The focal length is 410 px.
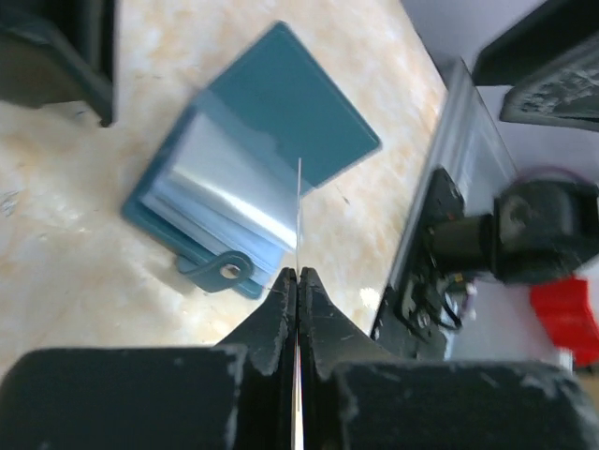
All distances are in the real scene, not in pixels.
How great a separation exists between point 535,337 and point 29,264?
0.710 m

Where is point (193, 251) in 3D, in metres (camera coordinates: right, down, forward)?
(-0.061, 0.015, 0.232)

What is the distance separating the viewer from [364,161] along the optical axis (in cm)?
38.1

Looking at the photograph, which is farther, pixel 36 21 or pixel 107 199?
pixel 107 199

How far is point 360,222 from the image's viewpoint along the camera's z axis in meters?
0.364

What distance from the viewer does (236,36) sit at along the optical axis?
28.7 cm

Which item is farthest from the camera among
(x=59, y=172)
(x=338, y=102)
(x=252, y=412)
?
(x=338, y=102)

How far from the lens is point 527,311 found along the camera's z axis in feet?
2.099

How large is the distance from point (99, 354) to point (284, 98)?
0.757 ft

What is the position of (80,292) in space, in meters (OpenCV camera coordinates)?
(-0.106, 0.033, 0.194)

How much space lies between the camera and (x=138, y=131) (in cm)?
22.6

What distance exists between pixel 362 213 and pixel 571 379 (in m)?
0.338

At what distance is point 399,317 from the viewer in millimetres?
377

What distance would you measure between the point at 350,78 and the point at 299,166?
150mm

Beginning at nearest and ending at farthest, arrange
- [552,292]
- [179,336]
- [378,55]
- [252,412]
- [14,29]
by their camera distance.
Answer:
[252,412] → [14,29] → [179,336] → [378,55] → [552,292]

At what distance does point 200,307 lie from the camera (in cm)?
23.9

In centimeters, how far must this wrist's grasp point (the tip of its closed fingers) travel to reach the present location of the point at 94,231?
11.7

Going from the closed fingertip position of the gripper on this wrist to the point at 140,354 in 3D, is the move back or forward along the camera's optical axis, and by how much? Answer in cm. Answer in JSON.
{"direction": "back", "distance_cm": 11.6}

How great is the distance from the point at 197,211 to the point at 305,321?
151 mm

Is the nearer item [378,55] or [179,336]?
[179,336]

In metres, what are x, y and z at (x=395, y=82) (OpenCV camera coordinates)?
(0.105, -0.157, 0.443)

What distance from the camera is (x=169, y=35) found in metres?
0.248

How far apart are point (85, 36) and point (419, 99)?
0.396 m

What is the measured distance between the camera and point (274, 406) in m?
0.049

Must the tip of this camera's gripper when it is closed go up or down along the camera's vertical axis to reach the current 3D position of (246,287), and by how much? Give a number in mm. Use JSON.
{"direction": "down", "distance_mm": 20}

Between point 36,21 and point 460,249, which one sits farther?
point 460,249

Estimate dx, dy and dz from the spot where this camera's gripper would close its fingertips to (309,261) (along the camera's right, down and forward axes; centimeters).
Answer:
(0.8, 0.8, 16.1)
